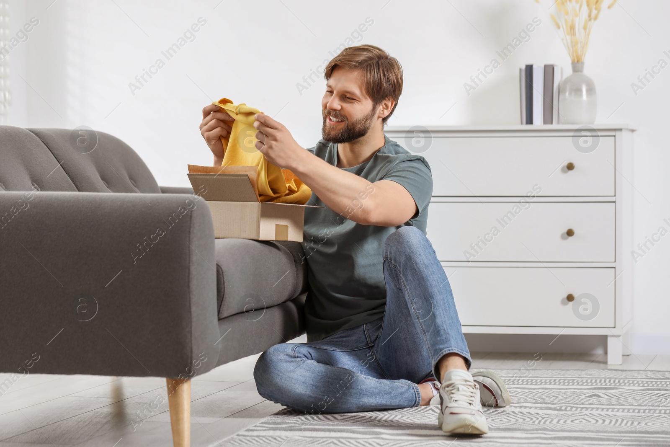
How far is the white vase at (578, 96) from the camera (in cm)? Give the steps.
Edge pixels: (578, 62), (577, 123)
True size ~ 16.6 cm
Size in the image = sqrt((578 - 577)**2 + (123 - 62)**2) = 61 px
Focal length ~ 2030 px
Depth = focal length * true size / size in the image = 2030 * 16.6 / 61 = 552.4 cm
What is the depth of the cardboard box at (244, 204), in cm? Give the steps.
Edge pixels: (188, 166), (301, 241)
True size ~ 29.8 cm
Size in the image = sqrt((301 - 188)**2 + (241 - 166)**2) = 136 px
Depth = focal length * true size / size in the image = 2030 * 29.8 / 136 = 444.8 cm
